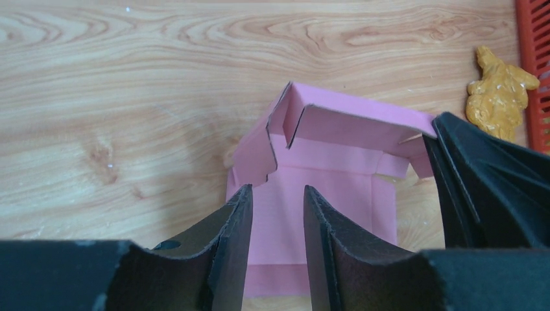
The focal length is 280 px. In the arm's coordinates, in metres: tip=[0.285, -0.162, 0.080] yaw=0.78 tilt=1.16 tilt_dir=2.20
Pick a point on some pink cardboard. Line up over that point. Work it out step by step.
Pink cardboard: at (329, 137)
Spot straight below the gripper: (246, 201)
Error right in the image ≈ 0.063 m
Error up in the image ≈ 0.053 m
Image right, in the arm's axes = (cos(yaw), sin(yaw)) = (cos(0.78), sin(0.78)) = (0.711, 0.703)
Image up, in the arm's axes = (-sin(yaw), cos(yaw)) = (-0.703, 0.711)
Move = error right × image right + error up × image up = 0.063 × (0.711, 0.703) + 0.053 × (-0.703, 0.711) = (0.008, 0.082) m
Target = tip + move = (0.285, -0.162) + (0.008, 0.082) = (0.293, -0.080) m
Length of the move = √(0.008² + 0.082²) = 0.082 m
Lined up before the move (within 0.02 m)? 0.082 ≥ 0.02, so no
